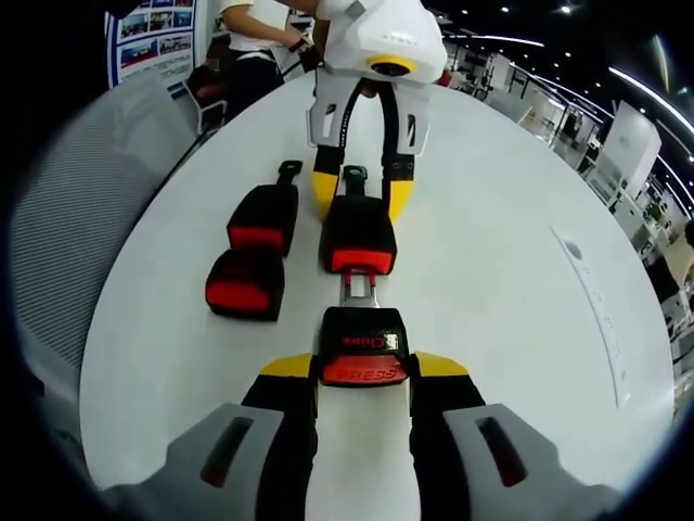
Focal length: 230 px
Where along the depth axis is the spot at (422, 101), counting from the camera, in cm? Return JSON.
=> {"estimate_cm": 15.3}
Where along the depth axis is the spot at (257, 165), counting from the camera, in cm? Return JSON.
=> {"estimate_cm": 27.2}
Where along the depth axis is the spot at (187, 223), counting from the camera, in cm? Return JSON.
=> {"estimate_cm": 19.6}
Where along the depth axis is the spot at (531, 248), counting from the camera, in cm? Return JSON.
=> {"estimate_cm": 22.5}
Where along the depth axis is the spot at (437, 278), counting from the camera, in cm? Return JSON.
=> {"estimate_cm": 18.2}
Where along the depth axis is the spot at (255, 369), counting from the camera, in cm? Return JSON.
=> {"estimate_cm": 12.2}
